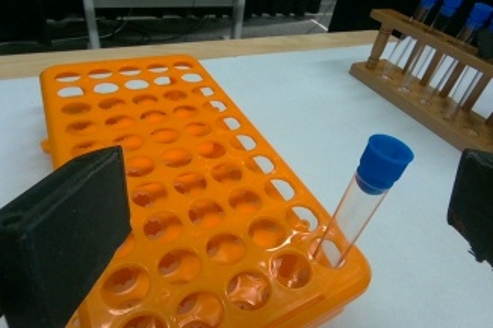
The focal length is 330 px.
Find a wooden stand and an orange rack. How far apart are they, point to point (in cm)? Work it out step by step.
Wooden stand: at (469, 130), depth ≈ 34.8 cm
Orange rack: at (213, 266), depth ≈ 14.5 cm
Offset in the image plane ≈ 25.6 cm
Depth offset = 34.8 - 14.5 = 20.3 cm
Total distance = sqrt(offset in the image plane^2 + depth offset^2) = sqrt(25.6^2 + 20.3^2) = 32.7 cm
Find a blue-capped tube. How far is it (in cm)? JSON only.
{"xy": [387, 156], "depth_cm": 11.6}
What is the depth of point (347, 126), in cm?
34.2
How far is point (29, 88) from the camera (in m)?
0.306
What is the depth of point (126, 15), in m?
1.984
